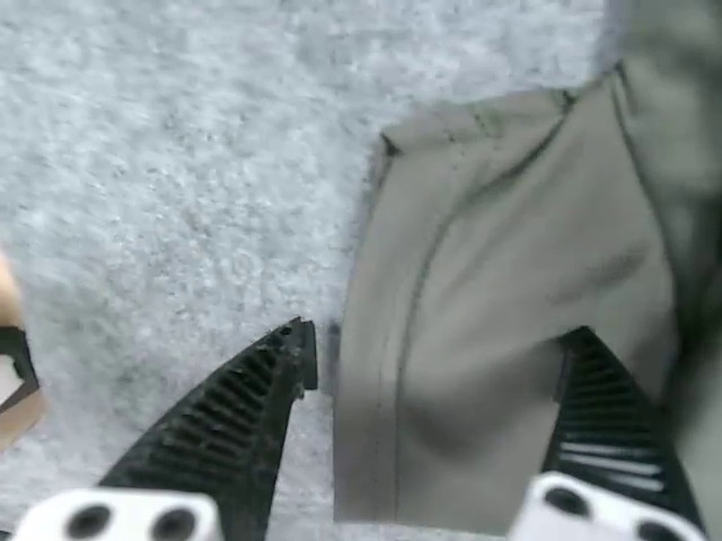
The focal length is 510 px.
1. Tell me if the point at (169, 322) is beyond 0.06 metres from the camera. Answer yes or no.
yes
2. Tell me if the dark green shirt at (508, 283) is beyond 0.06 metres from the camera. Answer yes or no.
yes
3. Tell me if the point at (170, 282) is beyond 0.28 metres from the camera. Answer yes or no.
no
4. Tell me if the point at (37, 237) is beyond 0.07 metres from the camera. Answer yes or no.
yes
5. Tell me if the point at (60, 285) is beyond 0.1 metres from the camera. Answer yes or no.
yes
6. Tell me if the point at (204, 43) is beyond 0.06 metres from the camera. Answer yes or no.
yes
